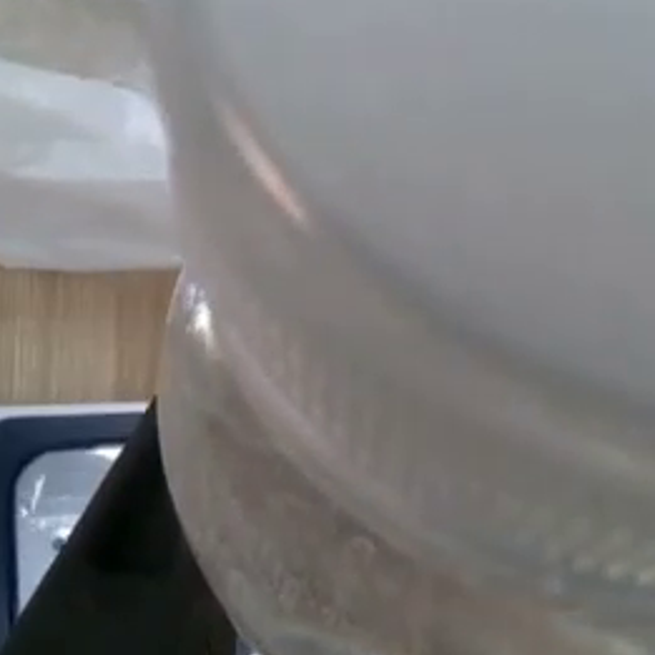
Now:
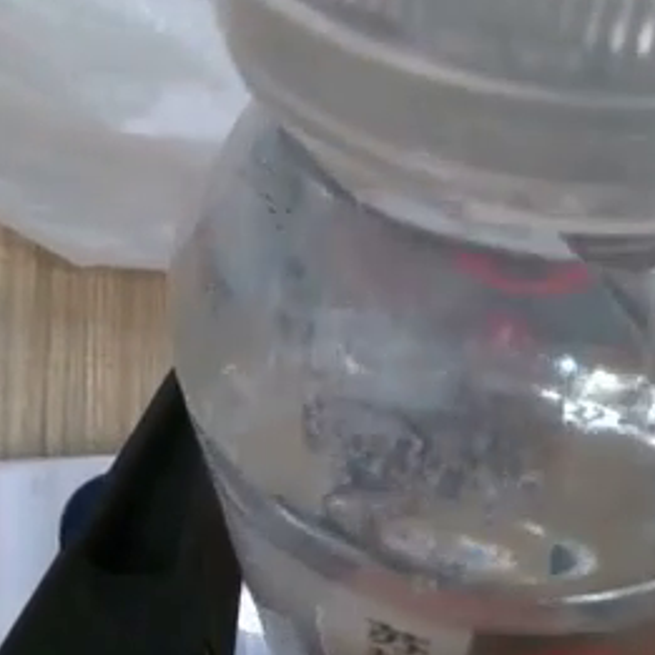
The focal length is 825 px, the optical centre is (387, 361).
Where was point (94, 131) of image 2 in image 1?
[4, 176]
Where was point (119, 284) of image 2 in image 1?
[44, 282]
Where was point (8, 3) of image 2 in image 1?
out of view
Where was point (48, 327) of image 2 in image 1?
out of view
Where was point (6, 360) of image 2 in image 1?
out of view
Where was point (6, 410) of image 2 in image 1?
out of view
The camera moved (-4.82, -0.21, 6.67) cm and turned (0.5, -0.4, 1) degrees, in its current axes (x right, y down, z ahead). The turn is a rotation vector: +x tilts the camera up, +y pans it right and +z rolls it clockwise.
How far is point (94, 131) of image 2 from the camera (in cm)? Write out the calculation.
Match in image 1: (4, 176)
Lens distortion: small
Corrected for the turn = (4, 176) rotated by (-0.5, 0.4, -1) degrees = (9, 191)
Disparity in x = 9 - 94 = -85 px
Pixels from centre = 9 - 387 = -378 px
Depth = (focal length * move right - pixels from centre * move ahead) / disparity = (825 * (-4.82) - (-378) * 6.67) / (-85) = (-3976.5 - (-2521.26)) / (-85) = -1455.24 / (-85) = 17.1 cm
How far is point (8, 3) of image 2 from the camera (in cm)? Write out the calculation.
Match in image 1: out of view, so can't triangulate
Depth by eye: about 14.0 cm
